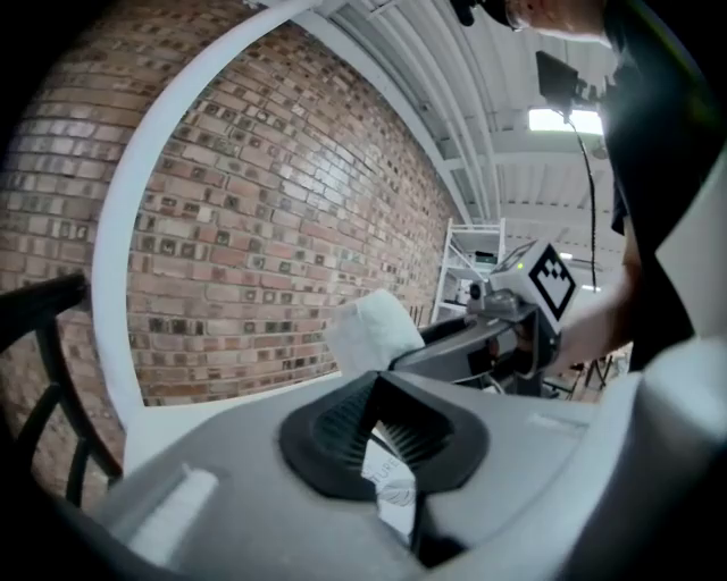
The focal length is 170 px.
### Is the separation between the surface at 303,293 and the camera under 3 ft?
yes

### Along the viewing direction, how far away is the surface at 422,441, in feet?
0.2

### Distance from camera: which is greater, the surface at 477,201 or the surface at 470,149?
surface at 477,201

### In terms of distance from the camera, by what margin does the surface at 518,218 exceed the surface at 345,219, in feet?
4.3

### How far is the surface at 462,252 from where the picture was taken, in feet?
7.5

